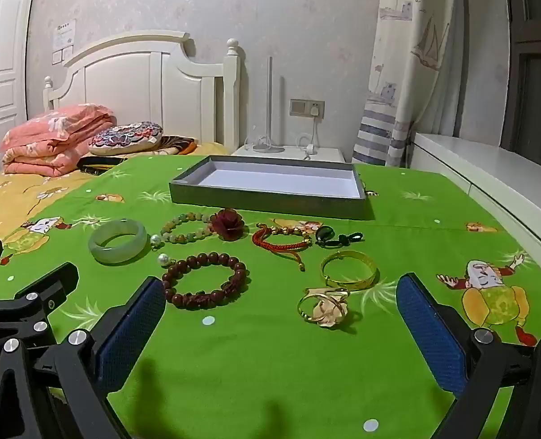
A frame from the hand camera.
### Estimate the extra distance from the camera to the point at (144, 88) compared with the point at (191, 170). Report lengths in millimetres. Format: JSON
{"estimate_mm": 850}

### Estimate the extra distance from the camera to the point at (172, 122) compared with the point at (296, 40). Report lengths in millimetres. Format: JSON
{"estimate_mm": 251}

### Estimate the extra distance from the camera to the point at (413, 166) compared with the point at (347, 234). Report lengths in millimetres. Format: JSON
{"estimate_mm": 481}

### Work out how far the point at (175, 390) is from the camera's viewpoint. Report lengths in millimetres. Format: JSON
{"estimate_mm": 156}

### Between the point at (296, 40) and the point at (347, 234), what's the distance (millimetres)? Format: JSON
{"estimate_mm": 1211}

